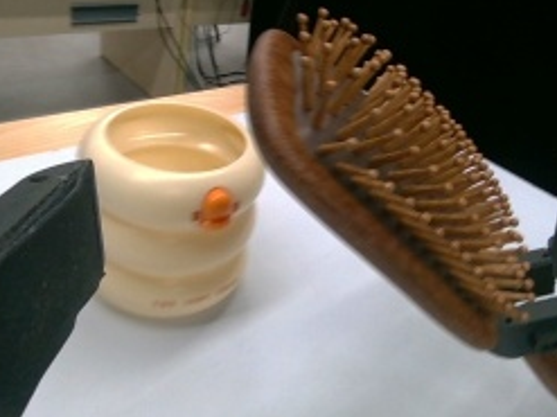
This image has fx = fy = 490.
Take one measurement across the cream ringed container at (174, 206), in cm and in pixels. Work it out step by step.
Physical span ≈ 12.7 cm
Opposite edges: (164, 100), (192, 317)
Apparent span = sqrt((192 - 164)^2 + (317 - 100)^2) = 219 px
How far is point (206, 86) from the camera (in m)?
1.833
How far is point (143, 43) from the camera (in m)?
1.808
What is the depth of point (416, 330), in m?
0.311
